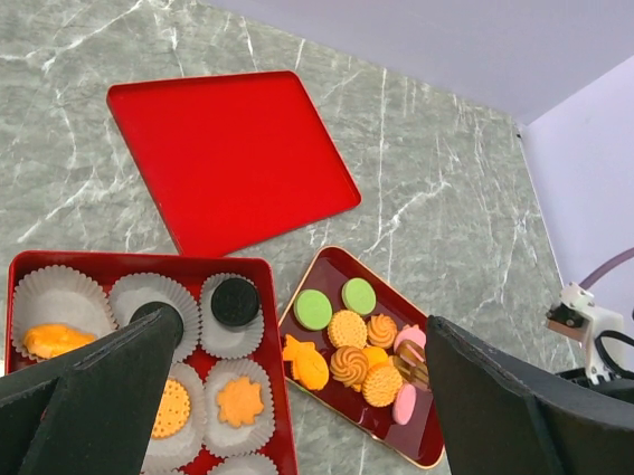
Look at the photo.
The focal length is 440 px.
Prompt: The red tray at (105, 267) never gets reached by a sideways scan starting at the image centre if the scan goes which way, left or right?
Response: right

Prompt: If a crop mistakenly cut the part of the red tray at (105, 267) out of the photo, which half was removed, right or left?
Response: left

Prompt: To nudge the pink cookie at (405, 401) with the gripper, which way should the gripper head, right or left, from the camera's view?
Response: right

